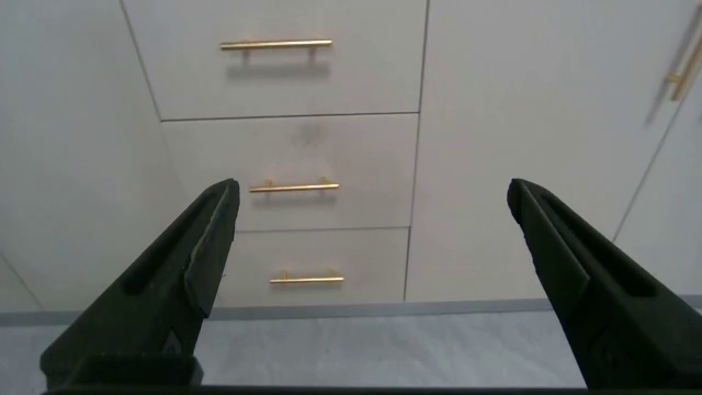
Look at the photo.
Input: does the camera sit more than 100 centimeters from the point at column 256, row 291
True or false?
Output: False
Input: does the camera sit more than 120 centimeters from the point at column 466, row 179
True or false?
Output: False
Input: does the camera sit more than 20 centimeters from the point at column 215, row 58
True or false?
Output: True
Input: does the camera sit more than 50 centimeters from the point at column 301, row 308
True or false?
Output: True
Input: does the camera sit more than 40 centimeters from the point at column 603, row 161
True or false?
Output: True
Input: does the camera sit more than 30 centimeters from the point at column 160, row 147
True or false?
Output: True
